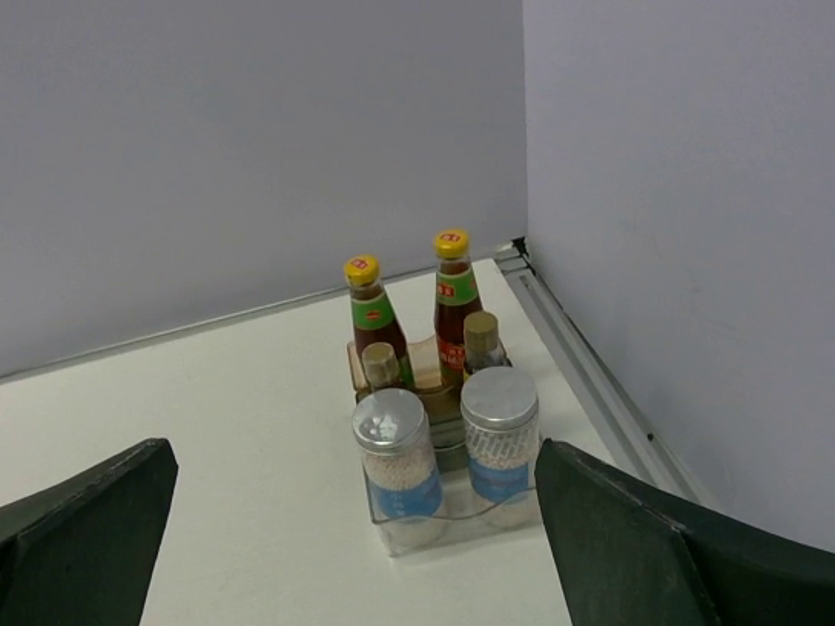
**left or right to line up w/ the red-labelled bottle located at [456, 292]?**
Right.

**Question for the scene: gripper goes 53cm ahead in its facing direction — is the red-labelled bottle located at [456, 292] still beyond it?**
No.

